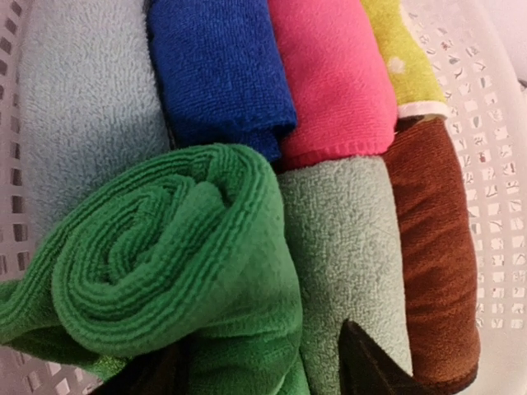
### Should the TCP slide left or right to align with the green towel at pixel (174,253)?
left

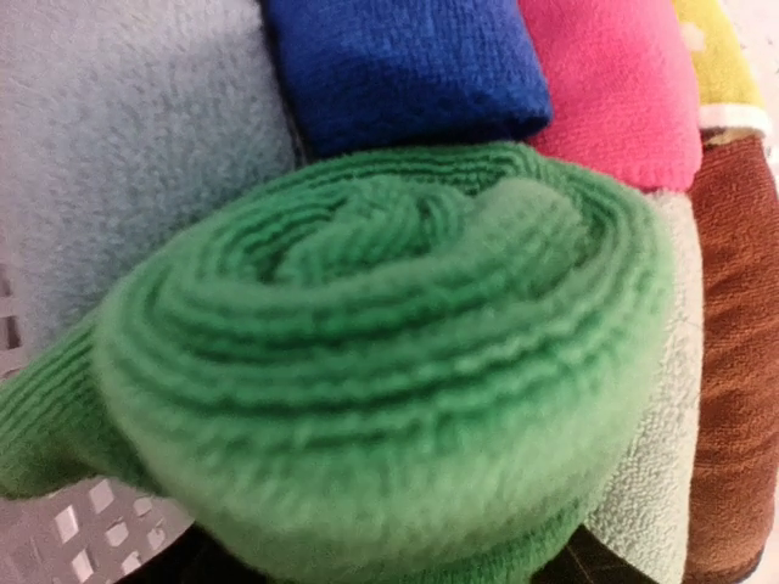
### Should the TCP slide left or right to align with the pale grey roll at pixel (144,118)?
left

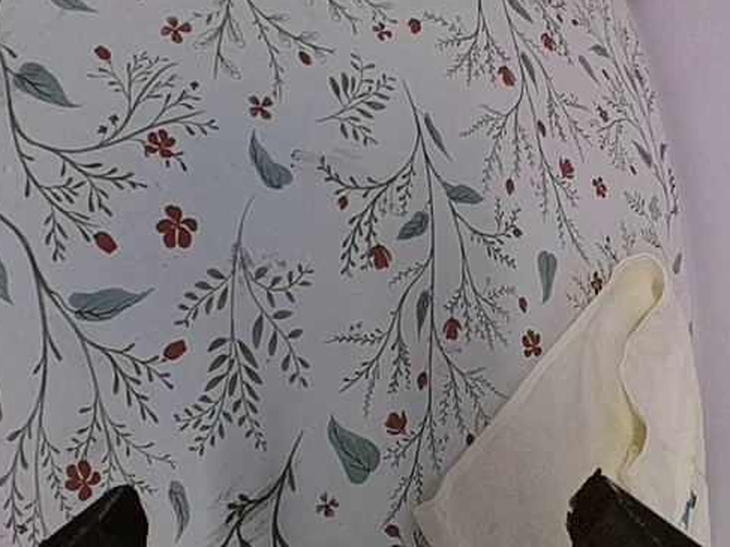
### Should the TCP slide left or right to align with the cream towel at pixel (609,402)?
right

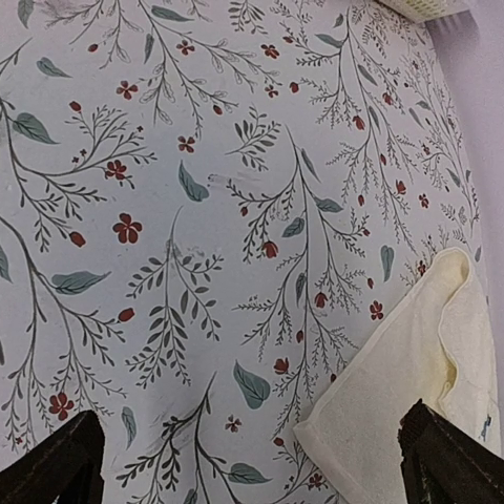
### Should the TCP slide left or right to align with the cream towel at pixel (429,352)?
right

